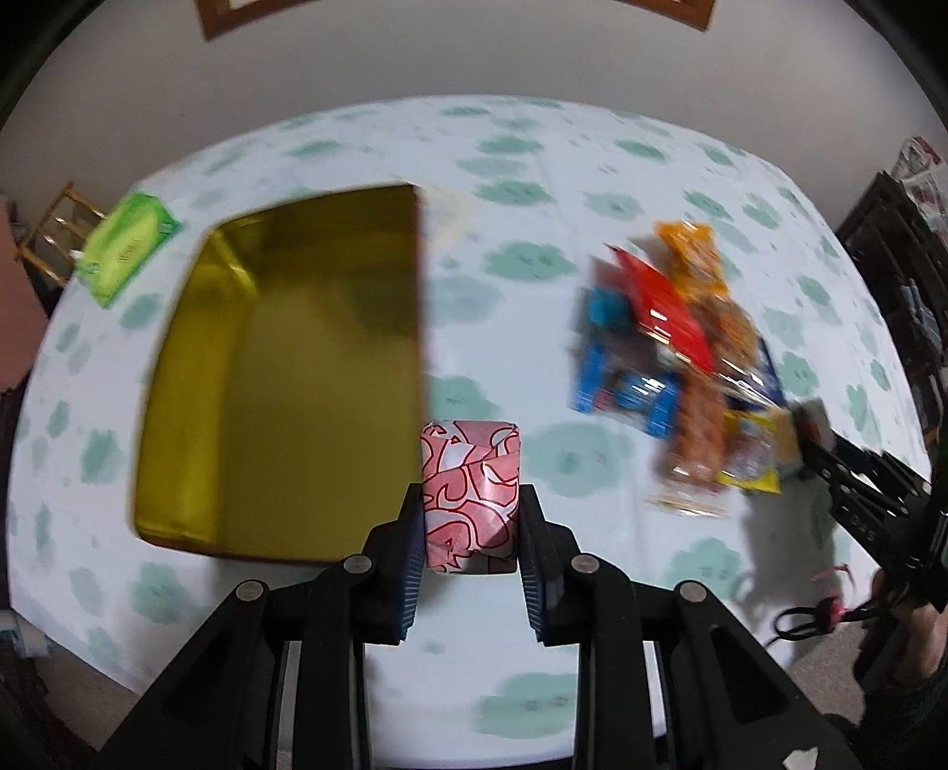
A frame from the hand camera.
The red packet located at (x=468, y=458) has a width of 3 centimeters.
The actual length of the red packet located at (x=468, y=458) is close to 5 centimeters.
